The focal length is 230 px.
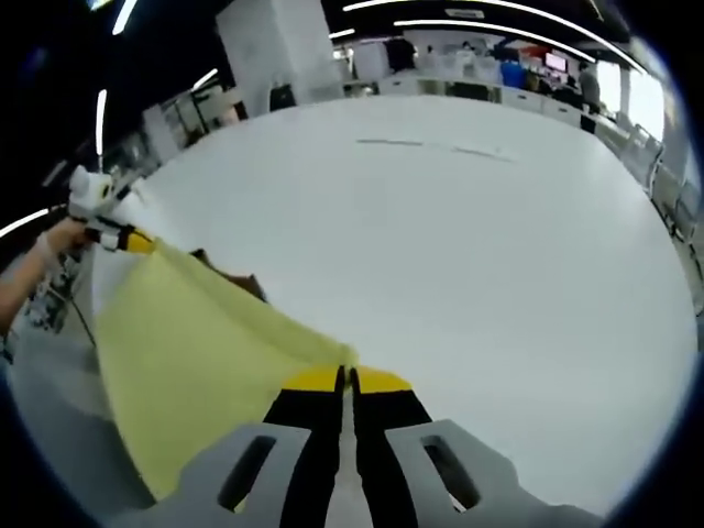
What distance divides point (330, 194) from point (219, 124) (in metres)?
6.091

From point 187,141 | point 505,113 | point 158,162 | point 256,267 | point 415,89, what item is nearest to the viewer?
point 256,267

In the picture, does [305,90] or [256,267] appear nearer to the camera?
[256,267]

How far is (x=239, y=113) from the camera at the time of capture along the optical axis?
108.25 inches

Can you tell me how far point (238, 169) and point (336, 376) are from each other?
502mm

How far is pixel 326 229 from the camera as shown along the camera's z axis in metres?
0.231

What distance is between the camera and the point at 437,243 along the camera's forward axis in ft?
0.623

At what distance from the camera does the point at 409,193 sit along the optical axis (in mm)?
249

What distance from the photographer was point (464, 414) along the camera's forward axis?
10.0 cm

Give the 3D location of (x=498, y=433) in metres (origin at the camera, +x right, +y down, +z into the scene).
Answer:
(0.085, 0.096, 0.085)

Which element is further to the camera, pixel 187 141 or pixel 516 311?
pixel 187 141

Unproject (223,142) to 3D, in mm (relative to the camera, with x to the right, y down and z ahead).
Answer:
(-550, -541, 825)

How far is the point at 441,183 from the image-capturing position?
0.252 meters

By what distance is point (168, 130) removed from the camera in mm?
3656

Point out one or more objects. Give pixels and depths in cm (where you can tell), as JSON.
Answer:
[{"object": "white pillar", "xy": [281, 50]}, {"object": "garment", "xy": [187, 352], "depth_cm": 15.6}]

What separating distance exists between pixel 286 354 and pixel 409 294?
0.312ft

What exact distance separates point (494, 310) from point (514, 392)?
6.0 cm

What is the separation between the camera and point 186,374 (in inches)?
5.59
